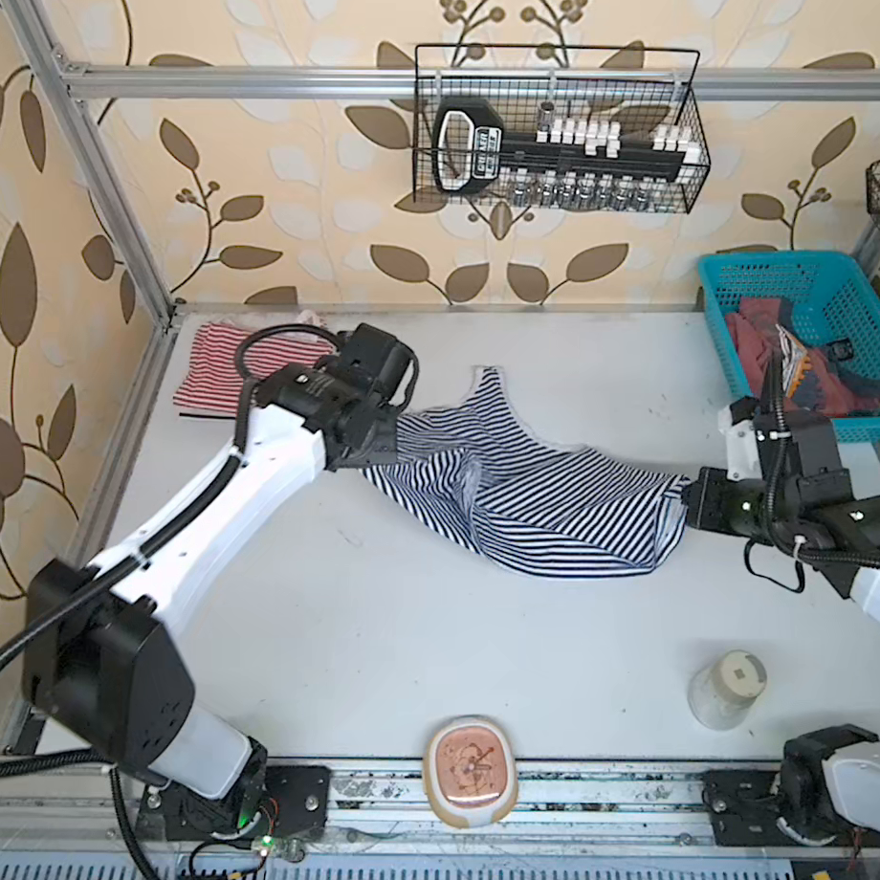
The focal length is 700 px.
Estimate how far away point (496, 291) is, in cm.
124.0
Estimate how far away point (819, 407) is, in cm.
105.5
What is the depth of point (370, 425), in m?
0.622
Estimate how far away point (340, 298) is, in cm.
125.3
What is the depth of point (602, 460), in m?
0.980
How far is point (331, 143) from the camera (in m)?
1.018
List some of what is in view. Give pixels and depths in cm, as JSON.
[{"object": "black socket tool set", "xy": [565, 163], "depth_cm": 84.8}]
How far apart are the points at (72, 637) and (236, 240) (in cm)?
79.5
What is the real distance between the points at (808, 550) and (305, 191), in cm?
84.2
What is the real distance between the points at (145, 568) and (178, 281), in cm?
88.3
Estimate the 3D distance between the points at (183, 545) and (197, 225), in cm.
79.1
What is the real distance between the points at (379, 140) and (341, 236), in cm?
18.8
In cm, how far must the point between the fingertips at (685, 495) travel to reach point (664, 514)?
3.5
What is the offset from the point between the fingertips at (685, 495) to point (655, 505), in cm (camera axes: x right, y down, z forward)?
-3.0, 1.6, 1.8
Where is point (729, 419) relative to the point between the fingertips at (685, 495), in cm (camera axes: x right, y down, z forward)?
2.7, -9.3, -6.5
